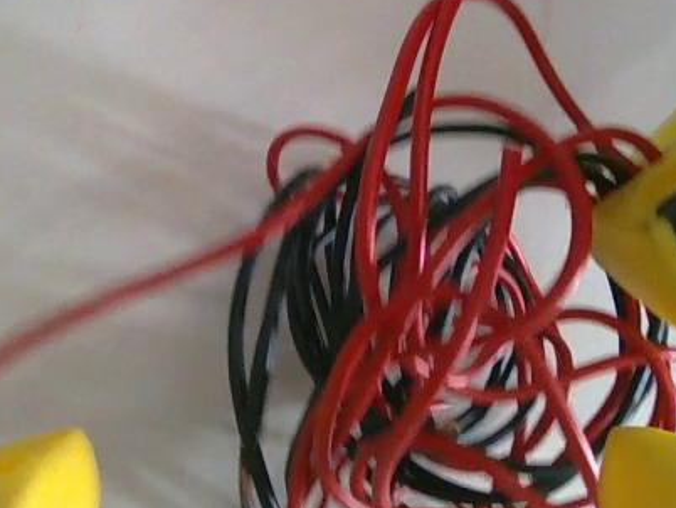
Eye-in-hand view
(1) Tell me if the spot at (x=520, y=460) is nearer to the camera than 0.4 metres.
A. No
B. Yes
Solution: B
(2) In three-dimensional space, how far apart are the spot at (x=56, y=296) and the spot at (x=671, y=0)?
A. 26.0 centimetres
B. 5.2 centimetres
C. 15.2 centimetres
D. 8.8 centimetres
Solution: A
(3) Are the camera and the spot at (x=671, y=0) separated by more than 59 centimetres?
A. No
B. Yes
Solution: A
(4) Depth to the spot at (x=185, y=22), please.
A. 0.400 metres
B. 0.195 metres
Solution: B
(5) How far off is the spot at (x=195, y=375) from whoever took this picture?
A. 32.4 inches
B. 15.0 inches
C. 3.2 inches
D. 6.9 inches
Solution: D
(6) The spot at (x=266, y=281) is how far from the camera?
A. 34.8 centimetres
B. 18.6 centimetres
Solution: B
